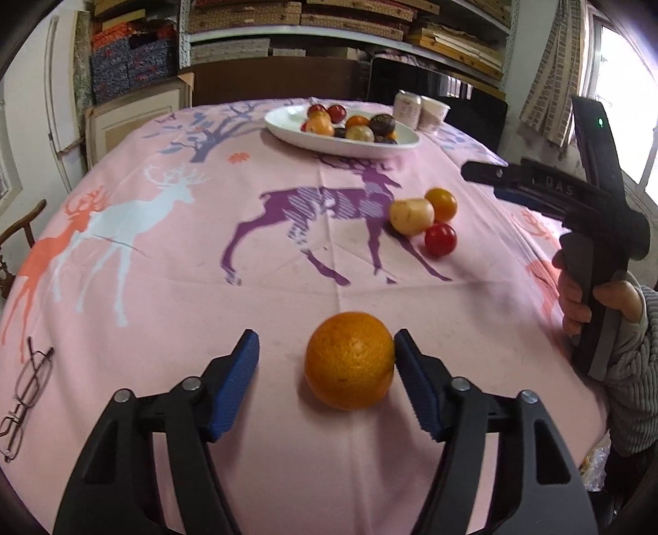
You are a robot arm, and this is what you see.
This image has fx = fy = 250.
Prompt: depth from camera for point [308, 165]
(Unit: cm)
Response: 29.7 cm

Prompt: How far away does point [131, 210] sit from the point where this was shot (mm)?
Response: 201 mm

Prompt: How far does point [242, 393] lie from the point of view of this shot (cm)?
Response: 9.1 cm

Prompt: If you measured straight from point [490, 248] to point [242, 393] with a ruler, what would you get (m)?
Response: 0.261 m

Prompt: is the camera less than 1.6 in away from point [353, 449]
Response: no

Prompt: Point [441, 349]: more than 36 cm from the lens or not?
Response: no

